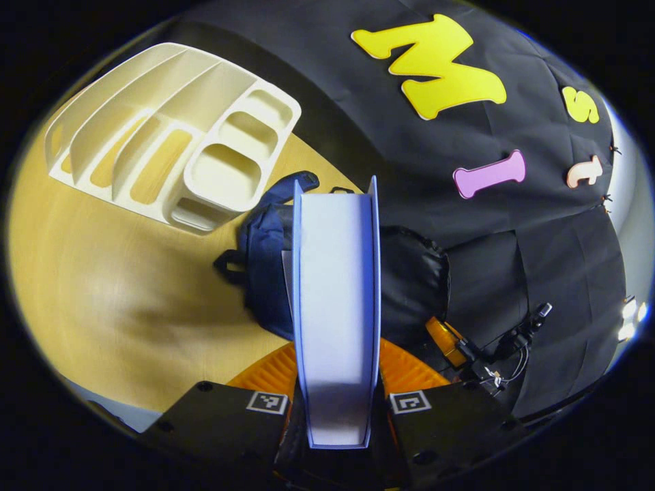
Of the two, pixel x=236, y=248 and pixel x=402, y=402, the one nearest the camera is pixel x=402, y=402.
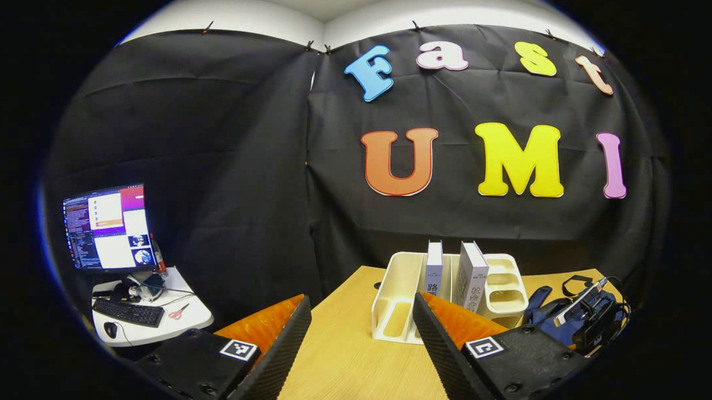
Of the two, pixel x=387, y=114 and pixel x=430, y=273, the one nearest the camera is pixel x=430, y=273.
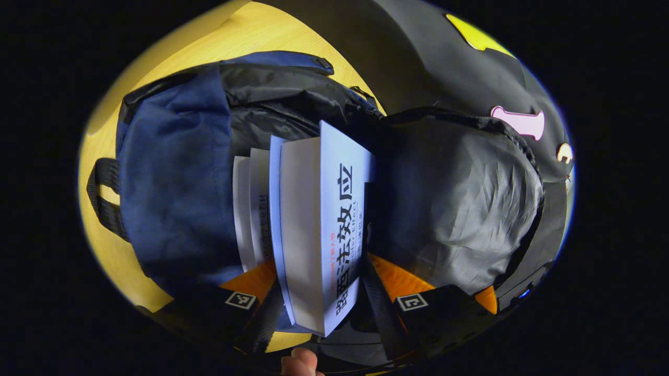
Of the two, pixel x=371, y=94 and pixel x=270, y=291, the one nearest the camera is pixel x=270, y=291.
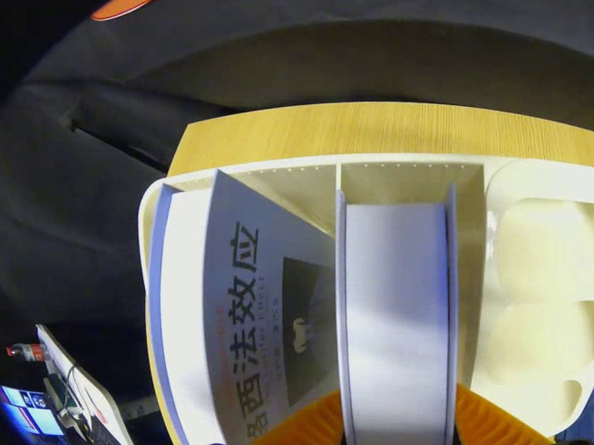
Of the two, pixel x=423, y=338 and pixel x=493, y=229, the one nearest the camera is pixel x=423, y=338.
